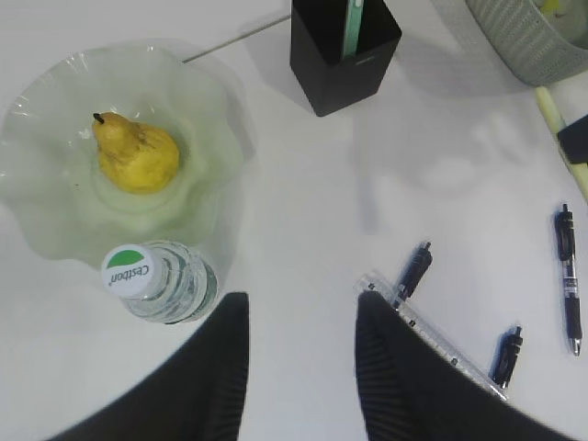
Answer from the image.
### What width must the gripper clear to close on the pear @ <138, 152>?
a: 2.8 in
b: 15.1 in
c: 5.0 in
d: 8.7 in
a

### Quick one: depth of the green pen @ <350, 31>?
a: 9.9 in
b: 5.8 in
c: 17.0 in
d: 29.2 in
c

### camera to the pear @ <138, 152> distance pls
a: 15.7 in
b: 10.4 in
a

